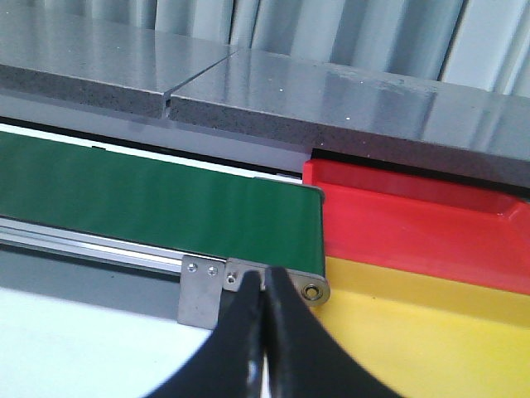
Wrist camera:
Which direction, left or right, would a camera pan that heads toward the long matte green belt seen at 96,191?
Left.
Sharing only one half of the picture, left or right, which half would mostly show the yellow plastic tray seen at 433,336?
Right.
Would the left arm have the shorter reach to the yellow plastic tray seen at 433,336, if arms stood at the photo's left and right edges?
No.
